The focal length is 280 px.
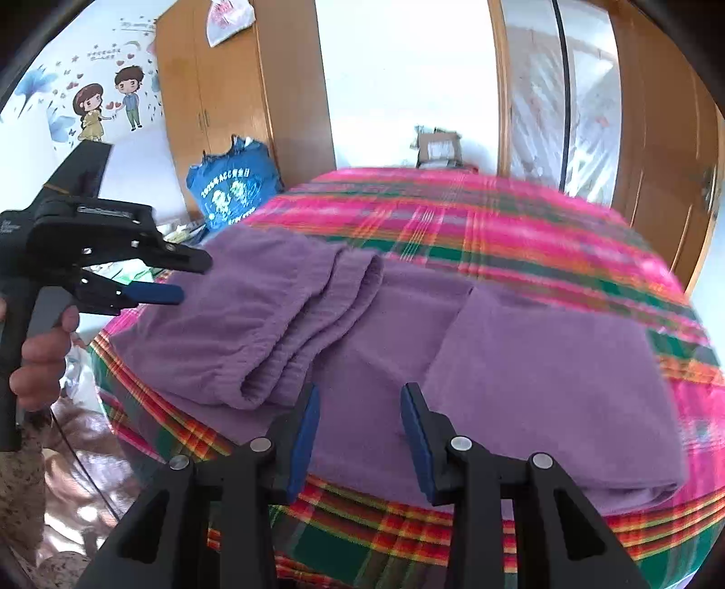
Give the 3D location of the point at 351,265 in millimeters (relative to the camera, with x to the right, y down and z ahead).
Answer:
(-6, -39, 203)

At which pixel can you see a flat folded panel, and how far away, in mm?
(553, 384), 132 mm

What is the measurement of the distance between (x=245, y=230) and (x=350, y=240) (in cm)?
12.6

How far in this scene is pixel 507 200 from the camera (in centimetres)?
42.3

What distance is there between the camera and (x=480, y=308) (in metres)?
0.17

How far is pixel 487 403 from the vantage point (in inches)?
5.37

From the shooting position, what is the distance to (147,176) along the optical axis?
1112 millimetres

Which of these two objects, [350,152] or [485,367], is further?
[350,152]

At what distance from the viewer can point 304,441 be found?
0.09m

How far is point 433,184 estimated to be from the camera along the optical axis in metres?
0.50

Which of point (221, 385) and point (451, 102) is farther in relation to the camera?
point (451, 102)

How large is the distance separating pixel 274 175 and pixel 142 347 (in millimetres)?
822

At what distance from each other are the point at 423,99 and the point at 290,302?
4.858ft

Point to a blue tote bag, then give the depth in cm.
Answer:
[232,190], 73.6 cm

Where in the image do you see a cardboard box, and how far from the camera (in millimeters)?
[437, 145], 1128 millimeters

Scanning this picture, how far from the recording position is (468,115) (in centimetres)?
105.7

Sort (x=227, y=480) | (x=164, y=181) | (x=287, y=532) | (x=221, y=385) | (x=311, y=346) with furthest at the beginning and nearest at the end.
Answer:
(x=164, y=181)
(x=311, y=346)
(x=221, y=385)
(x=287, y=532)
(x=227, y=480)

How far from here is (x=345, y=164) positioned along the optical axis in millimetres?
1507

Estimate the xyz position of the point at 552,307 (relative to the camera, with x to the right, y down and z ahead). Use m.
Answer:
(0.141, -0.007, 0.170)

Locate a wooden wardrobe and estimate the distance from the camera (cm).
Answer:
(234, 105), 89.2 cm

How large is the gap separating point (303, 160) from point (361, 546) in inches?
58.10
